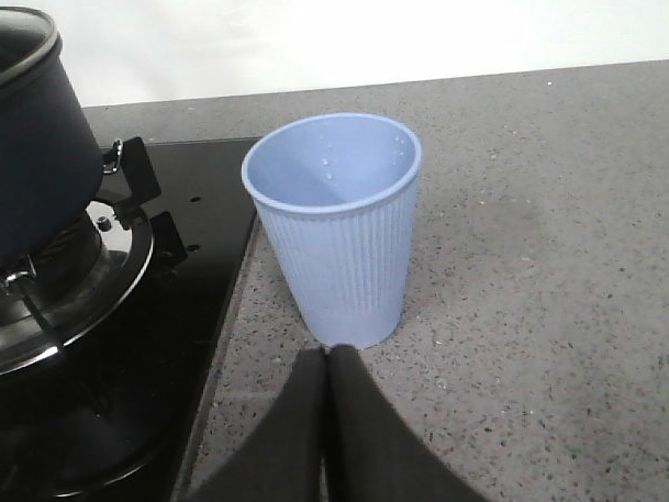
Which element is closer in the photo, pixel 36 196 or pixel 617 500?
pixel 617 500

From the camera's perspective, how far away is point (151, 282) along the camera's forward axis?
34.8 cm

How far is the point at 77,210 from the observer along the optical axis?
0.966 feet

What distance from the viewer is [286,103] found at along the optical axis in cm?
53.0

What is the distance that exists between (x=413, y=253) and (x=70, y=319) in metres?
0.212

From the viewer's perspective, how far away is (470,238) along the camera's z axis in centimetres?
35.0

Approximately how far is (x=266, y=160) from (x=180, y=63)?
34.1 cm

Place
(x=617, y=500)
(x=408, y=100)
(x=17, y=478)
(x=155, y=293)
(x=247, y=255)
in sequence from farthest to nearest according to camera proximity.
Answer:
1. (x=408, y=100)
2. (x=247, y=255)
3. (x=155, y=293)
4. (x=17, y=478)
5. (x=617, y=500)

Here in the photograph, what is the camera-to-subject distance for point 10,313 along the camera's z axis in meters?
0.314

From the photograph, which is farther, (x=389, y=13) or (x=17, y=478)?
(x=389, y=13)

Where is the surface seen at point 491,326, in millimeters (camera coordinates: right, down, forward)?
(86, 41, 295)

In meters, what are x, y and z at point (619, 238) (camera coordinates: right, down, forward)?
(0.176, -0.008, 0.335)

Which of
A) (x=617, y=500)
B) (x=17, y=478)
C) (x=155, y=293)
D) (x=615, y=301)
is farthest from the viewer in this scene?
(x=155, y=293)

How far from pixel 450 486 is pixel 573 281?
27.6 centimetres

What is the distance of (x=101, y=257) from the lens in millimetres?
359

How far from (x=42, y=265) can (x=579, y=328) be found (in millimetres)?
304

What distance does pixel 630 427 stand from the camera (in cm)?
24.4

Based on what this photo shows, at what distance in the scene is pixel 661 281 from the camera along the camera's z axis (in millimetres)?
306

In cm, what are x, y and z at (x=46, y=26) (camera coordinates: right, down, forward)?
(-14.8, -11.5, 27.6)

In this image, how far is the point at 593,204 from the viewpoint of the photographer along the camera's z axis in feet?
1.190

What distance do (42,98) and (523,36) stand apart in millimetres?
435

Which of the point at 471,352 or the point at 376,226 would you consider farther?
the point at 471,352

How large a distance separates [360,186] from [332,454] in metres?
0.213
